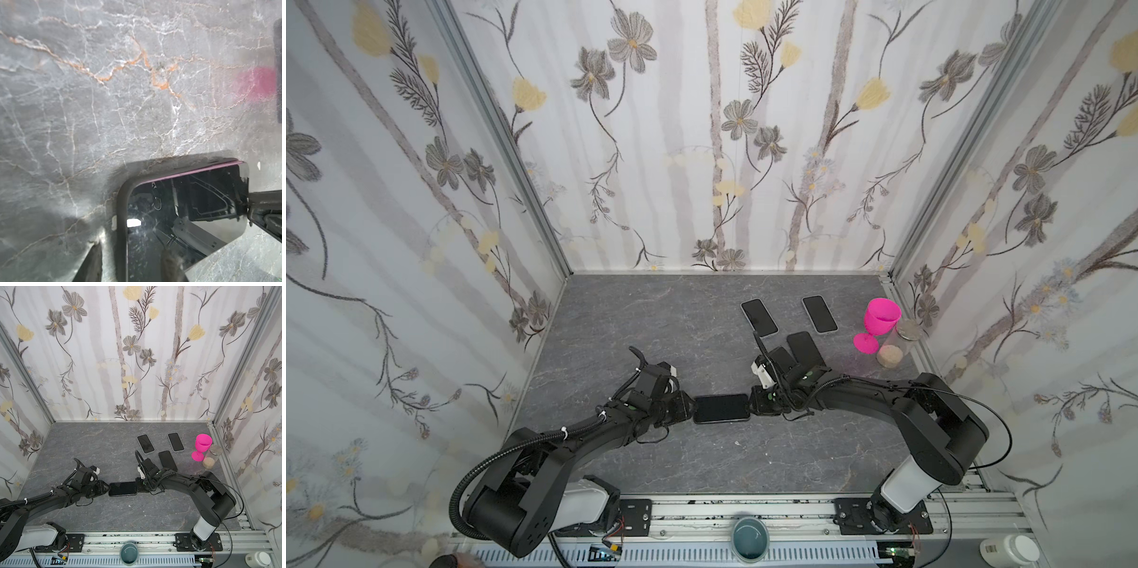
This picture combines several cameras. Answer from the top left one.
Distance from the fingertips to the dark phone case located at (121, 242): 0.7 inches.
